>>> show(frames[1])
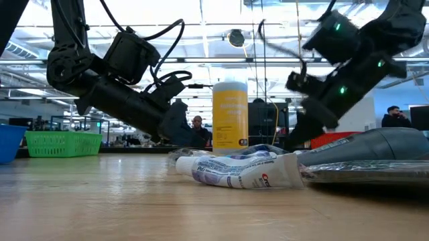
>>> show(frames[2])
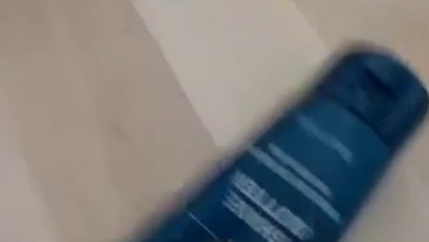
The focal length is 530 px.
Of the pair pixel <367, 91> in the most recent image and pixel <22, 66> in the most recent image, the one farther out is pixel <22, 66> in the most recent image.
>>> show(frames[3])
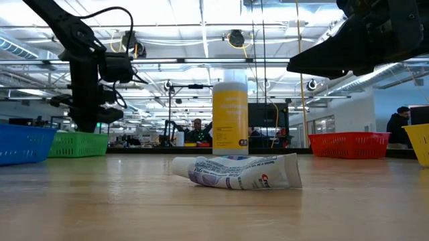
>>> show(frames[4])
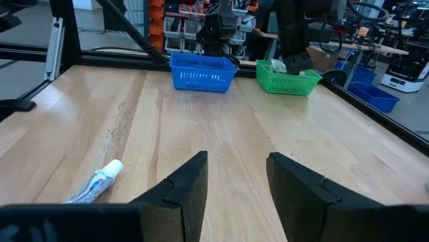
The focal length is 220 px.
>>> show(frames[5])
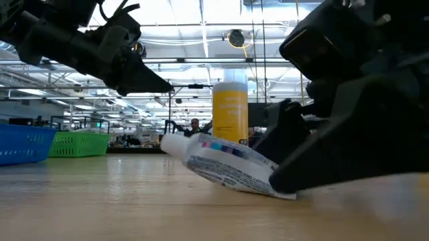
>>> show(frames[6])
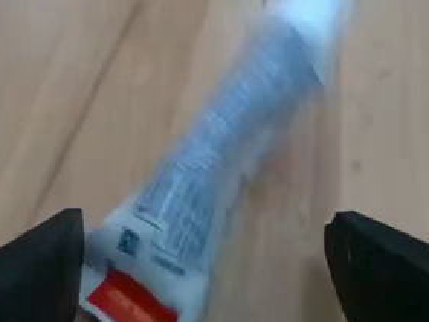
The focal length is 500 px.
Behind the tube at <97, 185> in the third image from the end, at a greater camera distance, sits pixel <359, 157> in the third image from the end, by 145 millimeters.
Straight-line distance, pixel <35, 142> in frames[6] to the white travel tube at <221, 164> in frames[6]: 54 millimeters.
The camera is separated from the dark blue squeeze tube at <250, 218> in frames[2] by 109 millimeters.
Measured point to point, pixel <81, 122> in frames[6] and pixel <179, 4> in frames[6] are 65 millimeters apart.
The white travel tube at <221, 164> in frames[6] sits 119 millimeters from the camera.
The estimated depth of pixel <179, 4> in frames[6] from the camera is 179 millimeters.
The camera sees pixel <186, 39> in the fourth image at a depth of 2069 millimeters.
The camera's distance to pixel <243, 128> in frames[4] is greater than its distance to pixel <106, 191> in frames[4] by 154 millimeters.
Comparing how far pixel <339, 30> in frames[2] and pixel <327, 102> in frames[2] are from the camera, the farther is pixel <339, 30> in frames[2].
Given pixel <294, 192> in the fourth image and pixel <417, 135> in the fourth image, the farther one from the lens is pixel <417, 135> in the fourth image.
